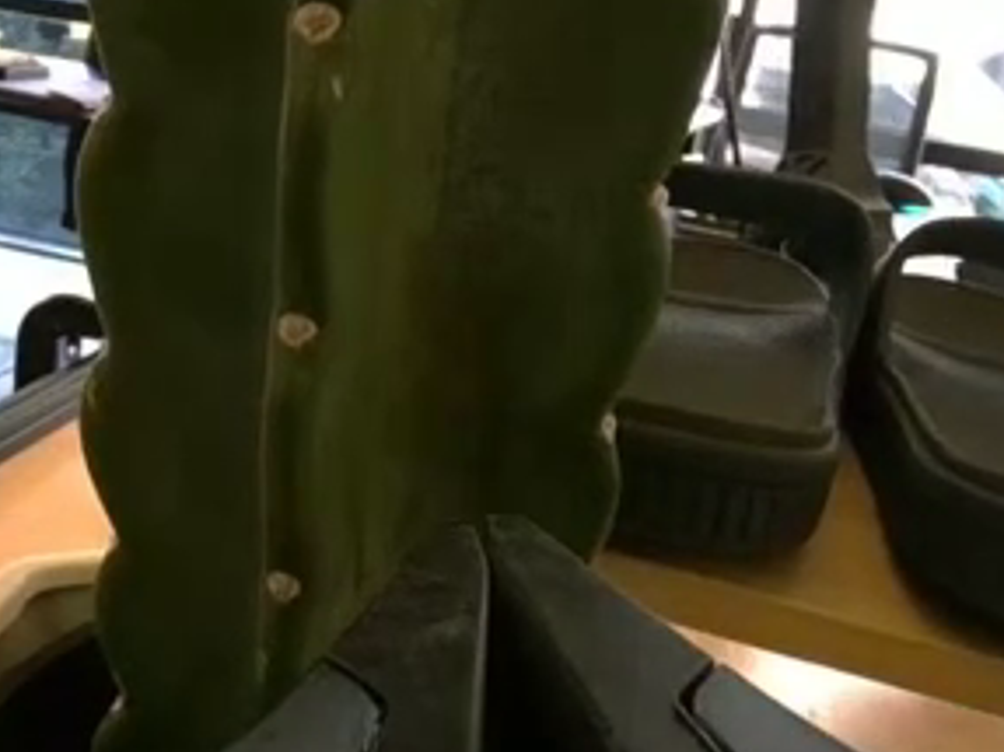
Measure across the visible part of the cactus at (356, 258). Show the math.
Real span ≈ 6.0 cm
Edges: (85, 258), (666, 258)
Span in pixels = 666 − 85 = 581 px
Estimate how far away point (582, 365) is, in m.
0.12
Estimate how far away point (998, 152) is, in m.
3.09
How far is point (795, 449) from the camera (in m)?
0.21
